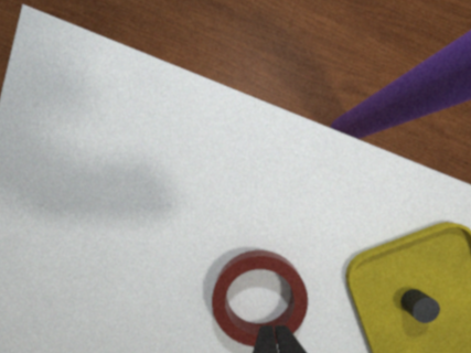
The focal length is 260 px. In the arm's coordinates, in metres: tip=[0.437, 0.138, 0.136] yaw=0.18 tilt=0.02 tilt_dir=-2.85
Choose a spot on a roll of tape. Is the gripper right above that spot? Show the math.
Roll of tape: at (254, 261)
Where the gripper would land: (258, 243)
Gap right in the image ≈ -0.006 m
Gap up in the image ≈ -0.014 m
Image right, in the arm's axes = (cos(yaw), sin(yaw)) = (cos(0.18), sin(0.18)) = (0.984, 0.179)
Image up, in the arm's axes = (-sin(yaw), cos(yaw)) = (-0.179, 0.984)
Move = gap right · image right + gap up · image up = -0.006 · (0.984, 0.179) + (-0.014) · (-0.179, 0.984) = (-0.003, -0.015) m
Goal = tip + move = (0.437, 0.138) + (-0.003, -0.015) = (0.434, 0.123) m
Length of the move = √((-0.003)² + (-0.015)²) = 0.015 m
Lined up (within 0.02 m)? 0.015 < 0.02, so yes
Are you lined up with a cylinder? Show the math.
Cylinder: at (420, 306)
Where the gripper would land: (258, 243)
Gap right in the image ≈ 0.177 m
Gap up in the image ≈ -0.064 m
Image right, in the arm's axes = (cos(yaw), sin(yaw)) = (cos(0.18), sin(0.18)) = (0.984, 0.179)
Image up, in the arm's axes = (-sin(yaw), cos(yaw)) = (-0.179, 0.984)
Move = gap right · image right + gap up · image up = 0.177 · (0.984, 0.179) + (-0.064) · (-0.179, 0.984) = (0.186, -0.031) m
Goal = tip + move = (0.437, 0.138) + (0.186, -0.031) = (0.623, 0.107) m
Length of the move = √(0.186² + (-0.031)²) = 0.189 m
Lined up (within 0.02 m)? 0.189 ≥ 0.02, so no
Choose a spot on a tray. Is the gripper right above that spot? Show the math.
Tray: at (439, 343)
Where the gripper would land: (258, 243)
Gap right in the image ≈ 0.221 m
Gap up in the image ≈ -0.125 m
Image right, in the arm's axes = (cos(yaw), sin(yaw)) = (cos(0.18), sin(0.18)) = (0.984, 0.179)
Image up, in the arm's axes = (-sin(yaw), cos(yaw)) = (-0.179, 0.984)
Move = gap right · image right + gap up · image up = 0.221 · (0.984, 0.179) + (-0.125) · (-0.179, 0.984) = (0.240, -0.083) m
Goal = tip + move = (0.437, 0.138) + (0.240, -0.083) = (0.677, 0.055) m
Length of the move = √(0.240² + (-0.083)²) = 0.254 m
Lined up (within 0.02 m)? 0.254 ≥ 0.02, so no
